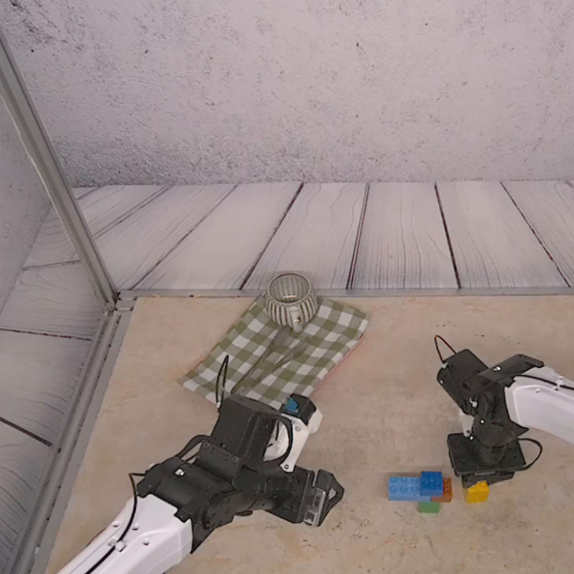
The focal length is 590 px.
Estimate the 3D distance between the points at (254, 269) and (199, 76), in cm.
40.5
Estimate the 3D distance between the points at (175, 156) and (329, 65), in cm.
31.5
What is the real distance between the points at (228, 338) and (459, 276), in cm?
49.3
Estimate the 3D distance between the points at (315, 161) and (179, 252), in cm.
35.0
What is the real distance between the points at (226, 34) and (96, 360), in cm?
65.6
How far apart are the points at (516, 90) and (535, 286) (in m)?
0.444
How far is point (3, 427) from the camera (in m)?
0.911
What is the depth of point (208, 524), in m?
0.568
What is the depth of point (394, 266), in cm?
123.0
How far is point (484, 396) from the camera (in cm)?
71.1
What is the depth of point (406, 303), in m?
1.226
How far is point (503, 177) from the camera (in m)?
1.075
